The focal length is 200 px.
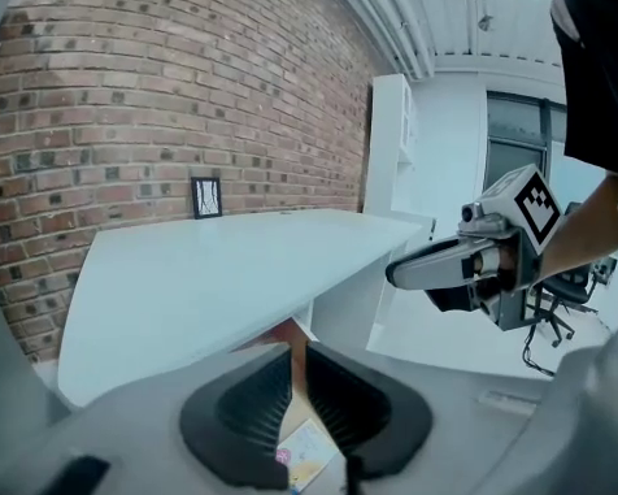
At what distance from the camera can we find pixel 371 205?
1.664 m

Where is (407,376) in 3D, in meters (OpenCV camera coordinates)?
(0.040, 0.051, 0.067)

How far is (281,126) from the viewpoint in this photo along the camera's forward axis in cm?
86.9

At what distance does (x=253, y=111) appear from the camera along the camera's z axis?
0.728 meters

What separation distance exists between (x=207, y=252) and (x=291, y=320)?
22.0cm

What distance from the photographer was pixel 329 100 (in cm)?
109.4

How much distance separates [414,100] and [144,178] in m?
3.007

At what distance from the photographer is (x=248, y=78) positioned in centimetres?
65.5

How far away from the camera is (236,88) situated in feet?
2.082

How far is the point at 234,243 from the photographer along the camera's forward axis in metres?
0.428

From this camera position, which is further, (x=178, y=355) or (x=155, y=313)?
(x=155, y=313)

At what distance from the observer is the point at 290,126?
91.3cm

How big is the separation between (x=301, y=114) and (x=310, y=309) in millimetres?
1026

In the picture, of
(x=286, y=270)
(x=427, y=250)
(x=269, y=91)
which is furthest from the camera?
(x=269, y=91)

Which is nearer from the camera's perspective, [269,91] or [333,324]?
[269,91]

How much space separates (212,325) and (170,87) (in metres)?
0.758

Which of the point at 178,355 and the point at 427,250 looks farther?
the point at 427,250

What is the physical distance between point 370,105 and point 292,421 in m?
2.146

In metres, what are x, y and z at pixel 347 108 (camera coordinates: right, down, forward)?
(0.299, -1.029, 1.279)

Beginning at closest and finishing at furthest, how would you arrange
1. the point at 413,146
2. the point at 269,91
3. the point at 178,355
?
the point at 178,355 → the point at 269,91 → the point at 413,146

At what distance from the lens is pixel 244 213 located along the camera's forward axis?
0.842 metres

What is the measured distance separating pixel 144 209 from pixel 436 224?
6.000 feet

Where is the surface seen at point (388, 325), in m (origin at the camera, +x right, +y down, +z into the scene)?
(0.652, 0.627, 1.487)
